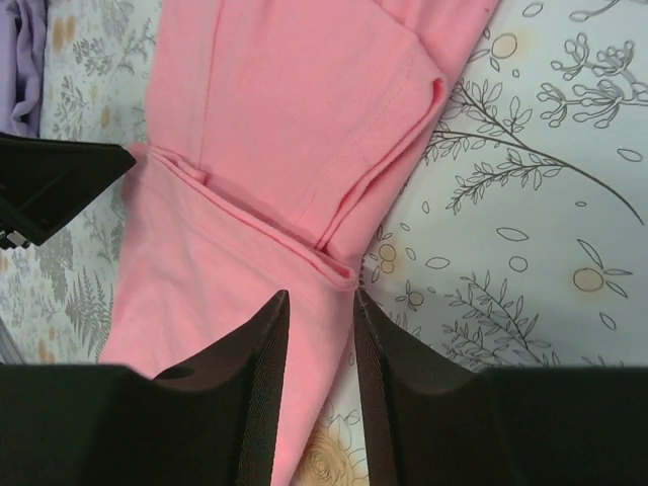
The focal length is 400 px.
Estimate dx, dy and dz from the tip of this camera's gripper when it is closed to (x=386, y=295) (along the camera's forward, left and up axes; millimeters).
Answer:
(34, -30, -3)

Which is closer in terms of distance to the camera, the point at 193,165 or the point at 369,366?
the point at 369,366

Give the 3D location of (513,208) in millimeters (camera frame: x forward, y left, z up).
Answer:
(147, -70, 15)

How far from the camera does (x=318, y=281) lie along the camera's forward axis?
0.182 meters

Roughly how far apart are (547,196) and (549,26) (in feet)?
0.193

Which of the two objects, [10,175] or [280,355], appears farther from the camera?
[10,175]

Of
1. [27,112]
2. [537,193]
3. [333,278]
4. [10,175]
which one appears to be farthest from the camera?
[27,112]

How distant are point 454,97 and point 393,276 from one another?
80 mm

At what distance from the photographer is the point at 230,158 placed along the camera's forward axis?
245 mm

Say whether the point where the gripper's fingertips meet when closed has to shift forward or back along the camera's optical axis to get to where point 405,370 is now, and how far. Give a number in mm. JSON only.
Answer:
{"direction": "back", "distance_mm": 73}

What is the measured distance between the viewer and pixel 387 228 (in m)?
0.182

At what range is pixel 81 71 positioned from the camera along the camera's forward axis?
41.1 centimetres

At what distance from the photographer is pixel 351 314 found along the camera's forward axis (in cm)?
18.3

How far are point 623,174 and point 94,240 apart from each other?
43.1 centimetres

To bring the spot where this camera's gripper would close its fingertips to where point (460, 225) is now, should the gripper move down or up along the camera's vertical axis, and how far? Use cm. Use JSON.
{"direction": "up", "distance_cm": 2.8}

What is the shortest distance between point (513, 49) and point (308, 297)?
0.430ft

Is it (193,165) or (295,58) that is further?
(193,165)

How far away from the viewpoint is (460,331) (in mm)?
161

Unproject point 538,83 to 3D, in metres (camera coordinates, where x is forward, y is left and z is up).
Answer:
(0.140, -0.076, 0.058)

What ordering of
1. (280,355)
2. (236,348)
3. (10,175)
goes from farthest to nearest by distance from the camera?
(10,175)
(280,355)
(236,348)

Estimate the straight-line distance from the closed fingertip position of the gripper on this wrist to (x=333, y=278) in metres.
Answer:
0.026

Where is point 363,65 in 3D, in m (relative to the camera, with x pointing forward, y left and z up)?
(0.177, -0.018, 0.081)

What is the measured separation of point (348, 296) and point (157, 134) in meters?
0.207

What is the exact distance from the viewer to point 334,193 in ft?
0.612

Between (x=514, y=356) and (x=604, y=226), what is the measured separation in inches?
2.19

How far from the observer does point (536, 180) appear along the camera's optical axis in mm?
141

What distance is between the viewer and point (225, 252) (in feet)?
0.766
